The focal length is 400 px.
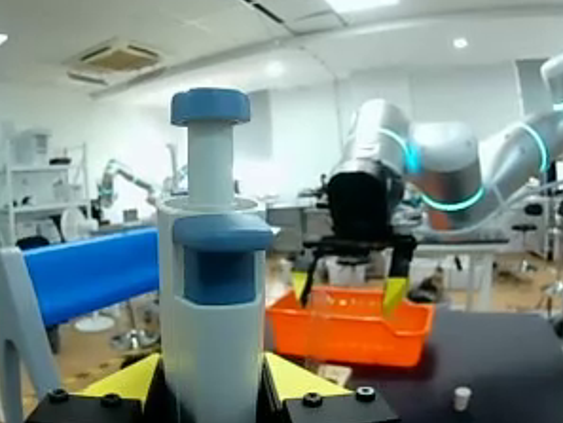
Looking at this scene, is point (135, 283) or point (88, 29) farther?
point (88, 29)

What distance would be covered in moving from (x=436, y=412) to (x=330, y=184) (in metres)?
0.344

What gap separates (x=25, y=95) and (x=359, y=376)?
5.163 metres

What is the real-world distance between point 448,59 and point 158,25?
3.590m

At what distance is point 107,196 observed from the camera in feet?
9.875

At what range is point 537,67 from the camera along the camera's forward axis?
14.411 feet

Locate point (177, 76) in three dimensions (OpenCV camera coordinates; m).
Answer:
(-1.246, -1.671, 4.659)

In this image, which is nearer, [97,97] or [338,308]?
[338,308]

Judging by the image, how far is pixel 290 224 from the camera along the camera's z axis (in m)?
5.725

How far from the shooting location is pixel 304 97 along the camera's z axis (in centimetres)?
574.1

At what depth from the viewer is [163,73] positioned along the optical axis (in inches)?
182.45

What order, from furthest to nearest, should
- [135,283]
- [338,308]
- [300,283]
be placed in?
[338,308], [300,283], [135,283]

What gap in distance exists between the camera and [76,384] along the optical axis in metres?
1.900

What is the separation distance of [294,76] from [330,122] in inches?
32.55

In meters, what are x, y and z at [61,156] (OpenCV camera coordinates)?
(-2.844, -0.728, 4.665)

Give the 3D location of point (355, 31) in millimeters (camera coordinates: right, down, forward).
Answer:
(805, -1799, 3760)

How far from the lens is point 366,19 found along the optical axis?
3685 millimetres

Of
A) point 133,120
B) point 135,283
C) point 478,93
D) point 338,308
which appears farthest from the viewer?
point 133,120

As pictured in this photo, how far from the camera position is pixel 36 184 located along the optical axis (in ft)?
13.987

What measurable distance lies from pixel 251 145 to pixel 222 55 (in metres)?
1.979

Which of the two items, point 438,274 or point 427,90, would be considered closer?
point 438,274

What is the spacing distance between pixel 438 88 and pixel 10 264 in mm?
5539

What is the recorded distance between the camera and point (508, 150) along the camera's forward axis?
60.2 centimetres
